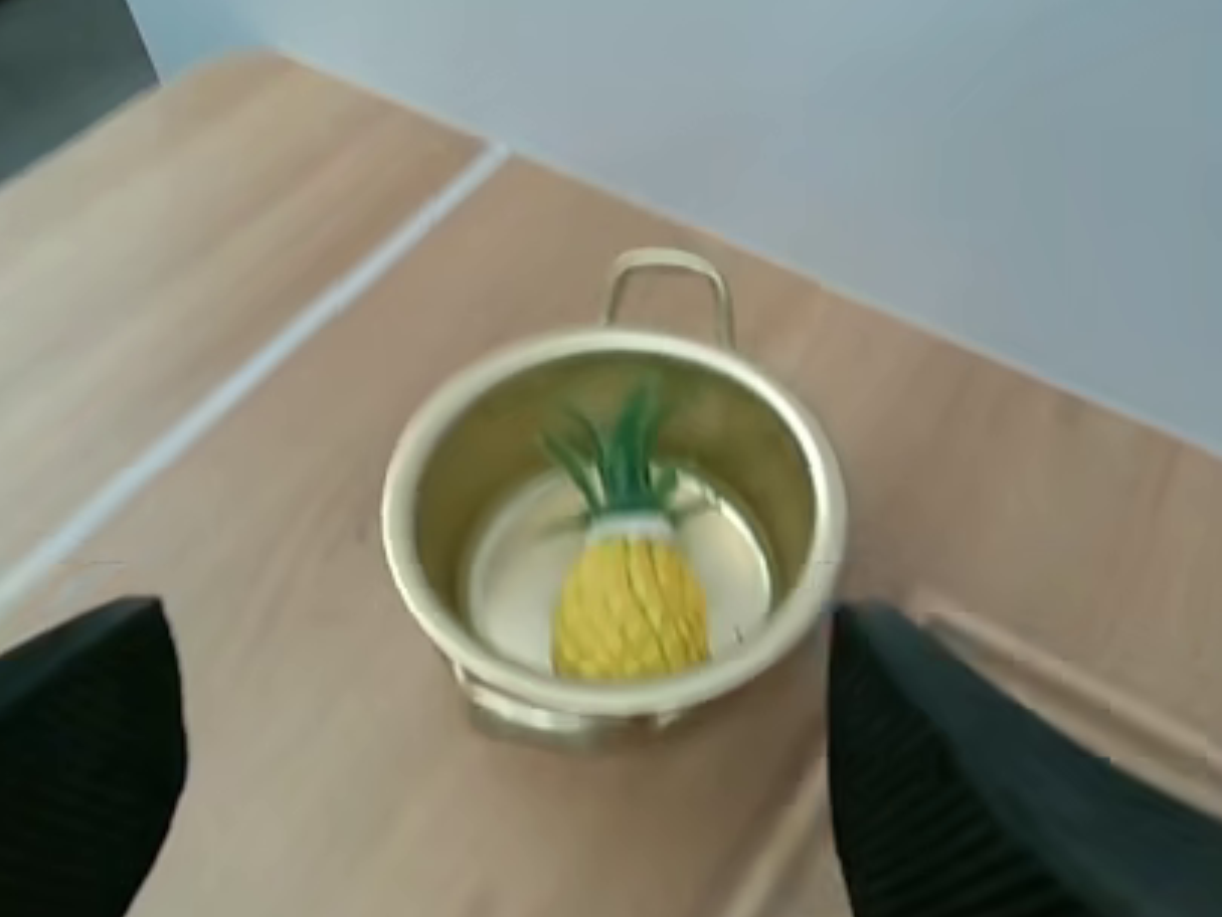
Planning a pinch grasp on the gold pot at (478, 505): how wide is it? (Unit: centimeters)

roughly 16.0 cm

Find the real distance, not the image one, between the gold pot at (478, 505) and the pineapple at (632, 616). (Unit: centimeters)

roughly 10.1 cm

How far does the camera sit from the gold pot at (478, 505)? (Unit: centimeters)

roughly 47.4 cm

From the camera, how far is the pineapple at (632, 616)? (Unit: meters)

roughly 0.399 m

